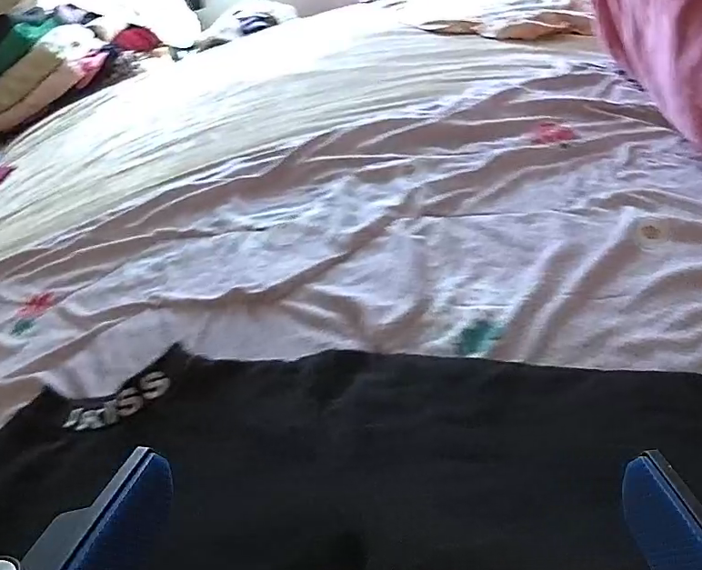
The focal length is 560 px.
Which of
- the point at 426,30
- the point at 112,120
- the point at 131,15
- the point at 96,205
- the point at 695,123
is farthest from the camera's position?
the point at 131,15

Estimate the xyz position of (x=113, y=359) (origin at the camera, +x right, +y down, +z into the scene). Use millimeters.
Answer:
(-208, 63, 454)

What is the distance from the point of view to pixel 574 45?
775 mm

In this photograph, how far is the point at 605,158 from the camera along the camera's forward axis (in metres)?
0.49

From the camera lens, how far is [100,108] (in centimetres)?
138.3

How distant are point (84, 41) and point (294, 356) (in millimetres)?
1882

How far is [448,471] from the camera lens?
266 mm

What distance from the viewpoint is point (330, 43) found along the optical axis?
3.839 ft

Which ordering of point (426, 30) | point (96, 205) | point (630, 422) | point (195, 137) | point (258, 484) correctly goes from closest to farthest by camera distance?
point (630, 422), point (258, 484), point (96, 205), point (195, 137), point (426, 30)

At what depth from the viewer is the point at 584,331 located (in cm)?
32.1

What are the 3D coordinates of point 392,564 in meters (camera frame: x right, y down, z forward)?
(0.017, 0.123, 0.226)

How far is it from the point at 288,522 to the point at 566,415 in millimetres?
158

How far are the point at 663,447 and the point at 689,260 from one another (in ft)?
0.52

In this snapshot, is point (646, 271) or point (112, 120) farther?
point (112, 120)

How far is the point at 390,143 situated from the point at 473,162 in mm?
113

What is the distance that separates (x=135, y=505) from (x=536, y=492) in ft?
0.67

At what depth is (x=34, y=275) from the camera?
0.63 metres

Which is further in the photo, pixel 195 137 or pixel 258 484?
pixel 195 137

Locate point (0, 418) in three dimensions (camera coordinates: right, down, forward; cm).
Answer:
(-32.5, 11.8, 43.1)

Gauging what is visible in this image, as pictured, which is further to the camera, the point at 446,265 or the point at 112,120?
the point at 112,120

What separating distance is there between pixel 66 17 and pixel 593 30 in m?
1.88

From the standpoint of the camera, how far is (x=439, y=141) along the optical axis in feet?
1.90

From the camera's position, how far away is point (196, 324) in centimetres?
45.6
